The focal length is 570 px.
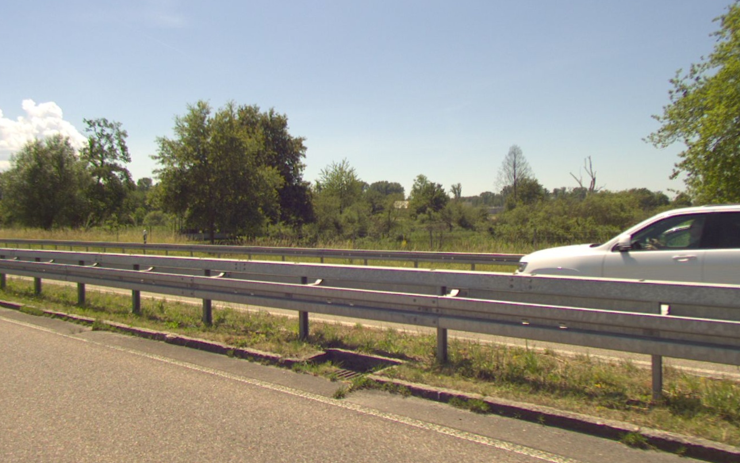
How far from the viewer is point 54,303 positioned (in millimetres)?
10484

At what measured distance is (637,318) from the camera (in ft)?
15.0

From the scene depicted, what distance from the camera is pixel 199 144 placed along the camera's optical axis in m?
38.5

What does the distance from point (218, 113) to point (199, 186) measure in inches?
223

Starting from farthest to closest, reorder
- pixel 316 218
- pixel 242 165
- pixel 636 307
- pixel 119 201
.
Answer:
pixel 119 201, pixel 316 218, pixel 242 165, pixel 636 307

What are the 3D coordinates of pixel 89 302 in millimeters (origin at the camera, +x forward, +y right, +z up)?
(10588, -5288, -1292)

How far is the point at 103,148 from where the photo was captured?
76.4 metres

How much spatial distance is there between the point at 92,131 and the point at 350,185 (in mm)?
35558

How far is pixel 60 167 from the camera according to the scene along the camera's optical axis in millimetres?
61078

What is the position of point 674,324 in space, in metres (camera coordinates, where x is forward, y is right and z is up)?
(4.40, 2.26, -0.67)

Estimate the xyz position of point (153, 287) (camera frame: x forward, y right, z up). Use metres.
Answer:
(8.61, -3.31, -0.82)

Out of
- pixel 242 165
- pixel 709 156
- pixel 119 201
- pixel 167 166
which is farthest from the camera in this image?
pixel 119 201

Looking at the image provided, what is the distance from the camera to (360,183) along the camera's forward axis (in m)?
72.2

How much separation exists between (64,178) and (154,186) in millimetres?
27232

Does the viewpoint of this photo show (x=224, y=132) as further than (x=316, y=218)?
No

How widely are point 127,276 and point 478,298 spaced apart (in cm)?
589

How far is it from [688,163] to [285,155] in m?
39.4

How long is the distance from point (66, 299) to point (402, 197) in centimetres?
5370

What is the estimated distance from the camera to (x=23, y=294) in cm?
1210

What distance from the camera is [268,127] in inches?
2241

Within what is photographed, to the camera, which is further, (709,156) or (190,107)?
(190,107)

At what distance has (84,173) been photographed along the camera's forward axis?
62.8m

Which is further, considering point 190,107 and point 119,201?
point 119,201
